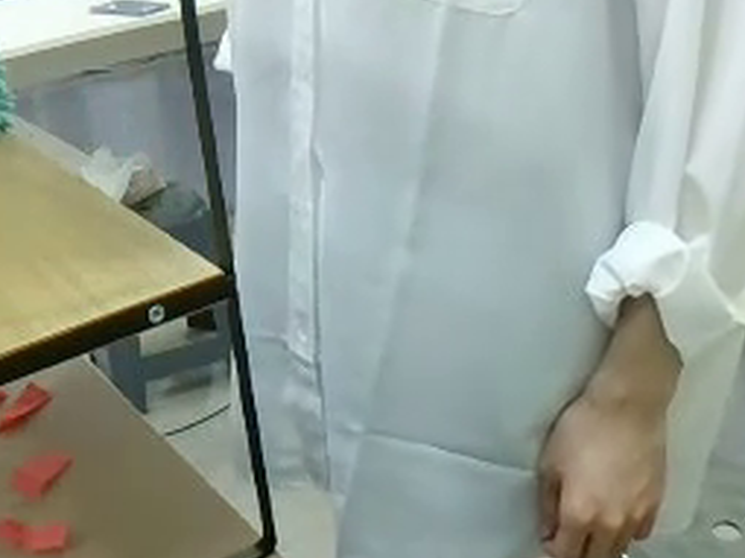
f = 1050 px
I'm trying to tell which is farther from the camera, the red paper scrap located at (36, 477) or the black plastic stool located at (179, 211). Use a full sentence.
Checking the red paper scrap located at (36, 477) against the black plastic stool located at (179, 211), the farther from the camera turns out to be the black plastic stool.
